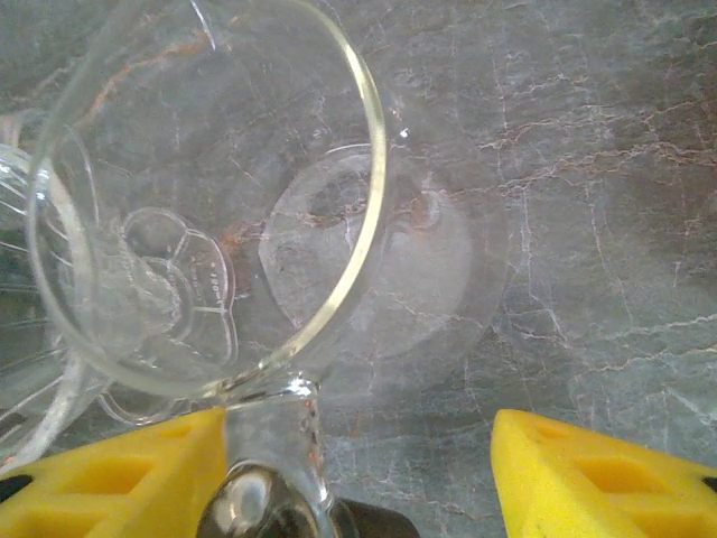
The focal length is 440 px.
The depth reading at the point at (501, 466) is 3.5 inches.
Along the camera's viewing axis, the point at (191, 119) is 8.3 inches out.
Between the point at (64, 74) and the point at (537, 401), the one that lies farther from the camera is the point at (64, 74).
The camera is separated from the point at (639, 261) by 6.0 inches.
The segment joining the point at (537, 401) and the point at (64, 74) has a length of 11.5 inches.
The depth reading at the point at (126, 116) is 8.7 inches.
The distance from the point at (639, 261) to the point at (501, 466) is 4.0 inches.
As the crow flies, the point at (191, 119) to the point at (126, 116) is 1.5 inches.
